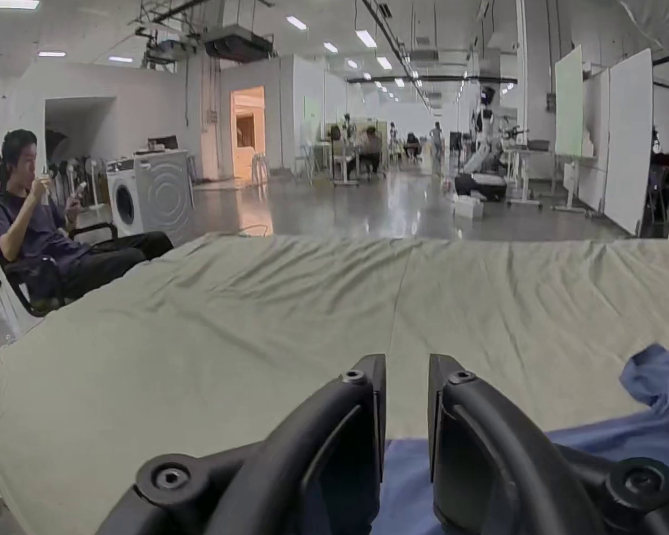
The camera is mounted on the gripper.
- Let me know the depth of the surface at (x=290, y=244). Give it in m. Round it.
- 1.05 m from the camera.
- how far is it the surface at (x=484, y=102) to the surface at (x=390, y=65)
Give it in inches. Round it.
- It's about 160 in.
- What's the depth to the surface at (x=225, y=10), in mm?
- 5035 mm, roughly.
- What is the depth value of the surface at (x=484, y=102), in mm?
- It's 3183 mm away.
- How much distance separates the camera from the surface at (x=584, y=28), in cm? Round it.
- Depth: 313 cm.
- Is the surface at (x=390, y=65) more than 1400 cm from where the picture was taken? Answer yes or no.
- No
